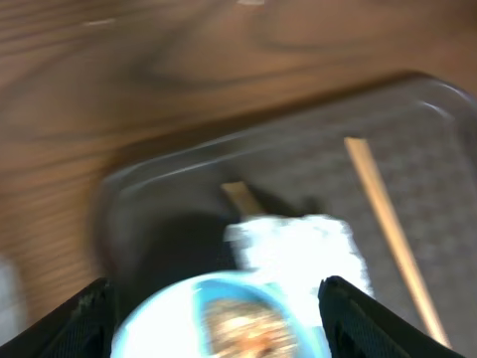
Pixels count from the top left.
TCP to the chopstick @ x=357, y=144 along tool axis: 6.3 inches
required lateral move for the chopstick @ x=357, y=144: right
lateral correction for the brown tray @ x=164, y=212: 1.5 inches left
